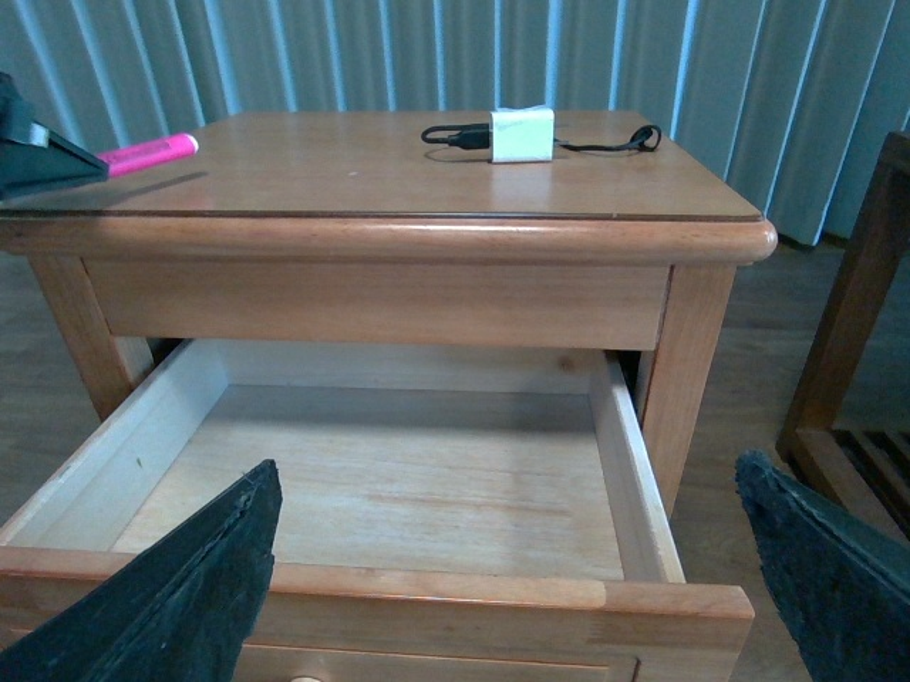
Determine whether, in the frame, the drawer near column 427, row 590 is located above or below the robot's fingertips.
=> below
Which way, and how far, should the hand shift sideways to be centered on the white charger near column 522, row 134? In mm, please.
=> right: 42 mm
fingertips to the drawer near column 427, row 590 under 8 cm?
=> no
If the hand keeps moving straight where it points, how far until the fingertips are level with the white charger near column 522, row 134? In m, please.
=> 0.39 m
